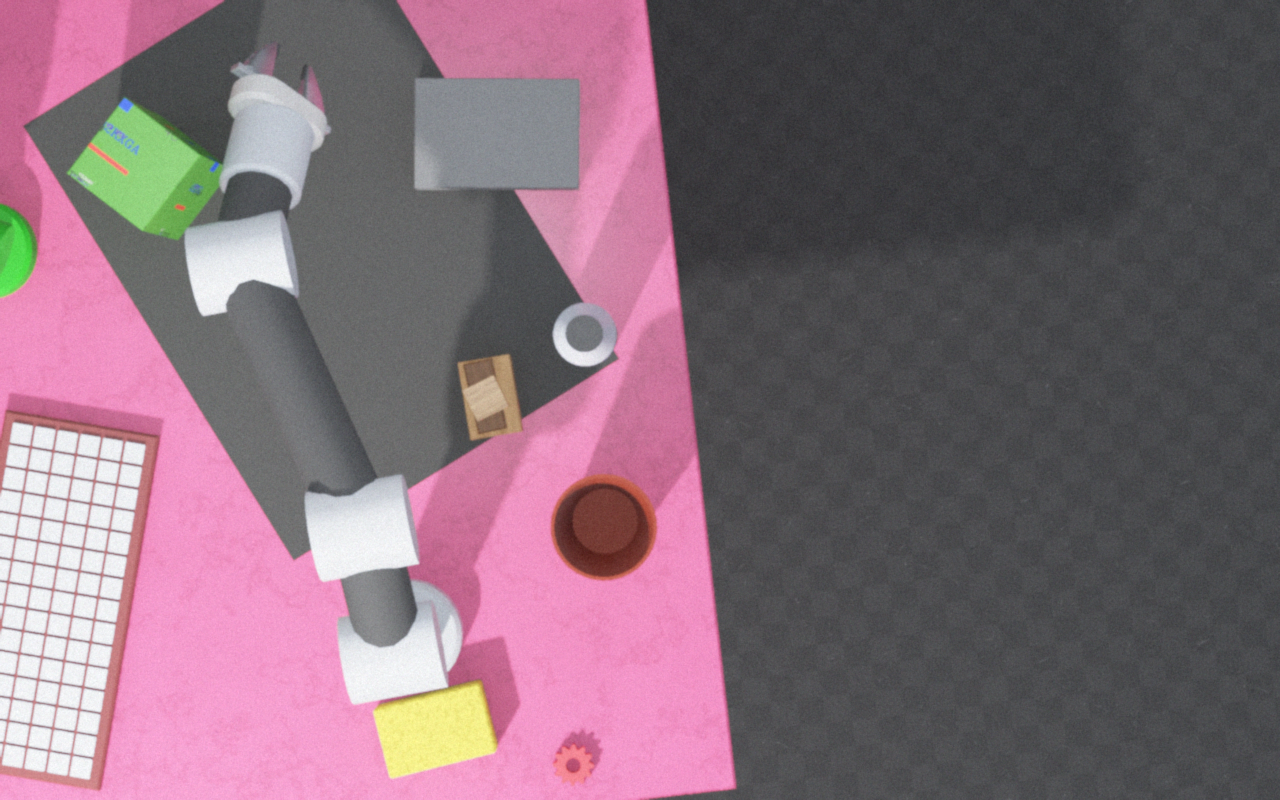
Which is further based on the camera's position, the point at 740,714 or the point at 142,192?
the point at 740,714

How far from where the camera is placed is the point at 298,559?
9.045ft

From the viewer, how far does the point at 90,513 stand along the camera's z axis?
8.998 feet

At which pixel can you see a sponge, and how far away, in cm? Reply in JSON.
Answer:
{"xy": [436, 728], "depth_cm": 272.0}

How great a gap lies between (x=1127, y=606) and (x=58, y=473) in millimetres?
1184

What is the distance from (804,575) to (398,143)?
32.65 inches

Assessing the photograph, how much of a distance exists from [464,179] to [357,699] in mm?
451

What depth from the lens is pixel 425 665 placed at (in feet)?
8.34

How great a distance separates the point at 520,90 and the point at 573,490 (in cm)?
33.6

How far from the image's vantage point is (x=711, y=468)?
3.38 m

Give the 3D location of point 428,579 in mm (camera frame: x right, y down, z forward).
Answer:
(-177, 150, 2757)

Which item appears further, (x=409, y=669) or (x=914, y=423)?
(x=914, y=423)

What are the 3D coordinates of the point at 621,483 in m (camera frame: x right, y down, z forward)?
(-0.015, 0.068, 2.671)

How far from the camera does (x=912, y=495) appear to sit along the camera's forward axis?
3.38 meters

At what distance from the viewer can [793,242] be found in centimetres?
337.7

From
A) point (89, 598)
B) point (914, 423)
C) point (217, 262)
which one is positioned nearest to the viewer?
point (217, 262)

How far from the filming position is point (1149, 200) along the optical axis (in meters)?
3.38

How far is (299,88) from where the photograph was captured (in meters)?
2.67

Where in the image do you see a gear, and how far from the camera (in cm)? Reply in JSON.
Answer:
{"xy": [566, 771], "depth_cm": 274.6}
